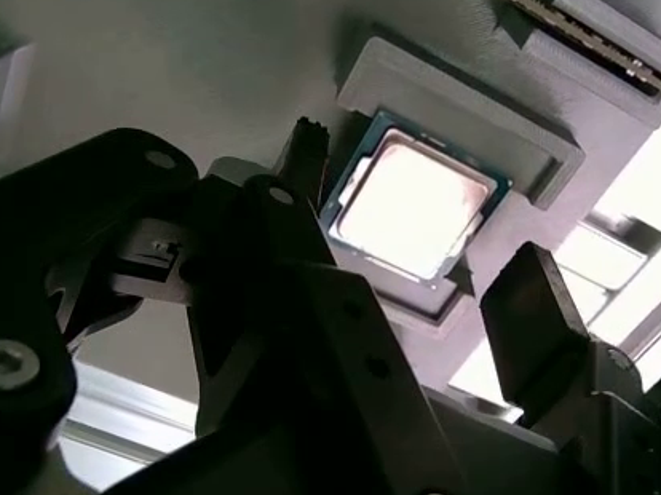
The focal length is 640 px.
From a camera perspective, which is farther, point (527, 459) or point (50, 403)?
point (527, 459)

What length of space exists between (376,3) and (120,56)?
6.1 centimetres

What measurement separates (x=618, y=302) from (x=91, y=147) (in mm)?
158

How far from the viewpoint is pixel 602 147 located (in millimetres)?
156

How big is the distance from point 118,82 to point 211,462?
0.369 feet

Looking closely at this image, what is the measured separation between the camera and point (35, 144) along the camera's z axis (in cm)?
16.5

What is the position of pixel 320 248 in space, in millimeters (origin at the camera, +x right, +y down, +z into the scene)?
(-2, 0, 107)

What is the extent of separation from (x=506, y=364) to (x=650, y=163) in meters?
0.073

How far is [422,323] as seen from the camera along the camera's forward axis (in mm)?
173

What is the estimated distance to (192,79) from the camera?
153mm

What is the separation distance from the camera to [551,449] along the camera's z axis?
9.3 centimetres

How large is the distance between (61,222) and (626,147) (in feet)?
0.434

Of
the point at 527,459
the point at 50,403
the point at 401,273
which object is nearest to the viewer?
the point at 50,403

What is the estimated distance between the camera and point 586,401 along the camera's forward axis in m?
0.103

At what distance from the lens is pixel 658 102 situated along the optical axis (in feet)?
0.408

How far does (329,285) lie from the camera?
0.308 ft

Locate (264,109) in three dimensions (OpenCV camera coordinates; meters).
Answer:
(-0.016, -0.034, 0.156)

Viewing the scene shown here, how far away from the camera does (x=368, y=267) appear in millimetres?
168

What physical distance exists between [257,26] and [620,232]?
0.378ft

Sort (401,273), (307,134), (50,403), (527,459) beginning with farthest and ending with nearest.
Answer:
(401,273)
(307,134)
(527,459)
(50,403)

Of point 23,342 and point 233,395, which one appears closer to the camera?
point 23,342

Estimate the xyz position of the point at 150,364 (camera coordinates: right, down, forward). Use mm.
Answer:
(-57, 37, 205)
